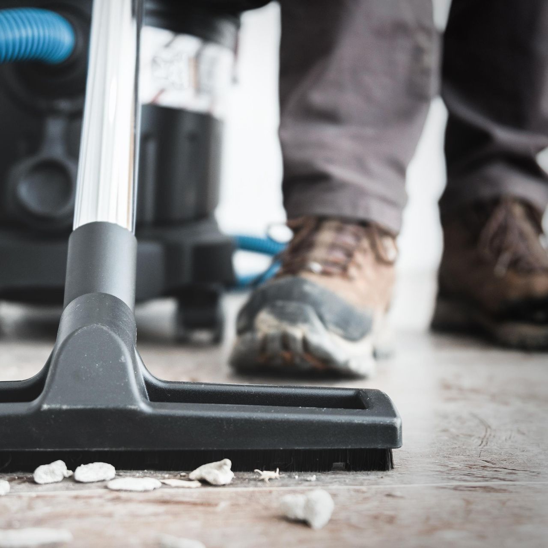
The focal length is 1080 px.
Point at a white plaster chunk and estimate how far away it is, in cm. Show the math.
Pixel: (134, 484)
Edge pixels: (106, 485), (162, 484)
Span in pixels = √((162 - 106)² + (485 - 484)²) = 56 px
Actual span ≈ 2.9 cm
Distance = focal length × actual span / span in pixels = 1080 × 2.9 / 56 = 55.9 cm
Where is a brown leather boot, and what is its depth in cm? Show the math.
Pixel: (321, 301)
Edge pixels: (247, 370), (383, 230)
Span in pixels = √((383 - 247)² + (370 - 230)²) = 195 px
Actual span ≈ 14.4 cm
Distance = focal length × actual span / span in pixels = 1080 × 14.4 / 195 = 79.8 cm
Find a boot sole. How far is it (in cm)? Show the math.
Pixel: (302, 344)
Edge pixels: (238, 338), (386, 352)
Span in pixels = √((386 - 238)² + (352 - 338)²) = 149 px
Actual span ≈ 10.7 cm
Distance = focal length × actual span / span in pixels = 1080 × 10.7 / 149 = 77.6 cm
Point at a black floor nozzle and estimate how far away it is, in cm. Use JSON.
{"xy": [79, 416], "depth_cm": 55.7}
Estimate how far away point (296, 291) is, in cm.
78.0
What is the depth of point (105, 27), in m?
0.67
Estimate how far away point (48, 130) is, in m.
0.90
